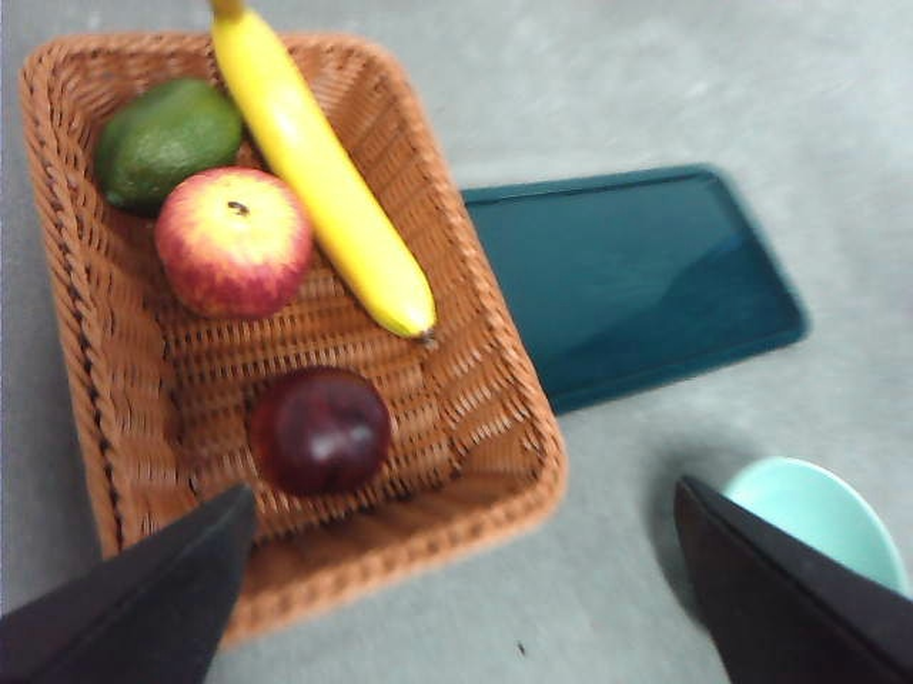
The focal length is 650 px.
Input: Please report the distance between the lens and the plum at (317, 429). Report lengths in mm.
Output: About 272 mm.
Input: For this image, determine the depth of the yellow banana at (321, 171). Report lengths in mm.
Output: About 342 mm.
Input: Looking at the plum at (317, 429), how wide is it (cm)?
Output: About 6.0 cm.
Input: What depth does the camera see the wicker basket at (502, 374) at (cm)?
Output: About 32.8 cm.
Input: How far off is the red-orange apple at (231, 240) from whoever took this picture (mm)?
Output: About 286 mm.
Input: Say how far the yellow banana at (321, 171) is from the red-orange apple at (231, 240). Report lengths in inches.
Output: About 3.0 in.
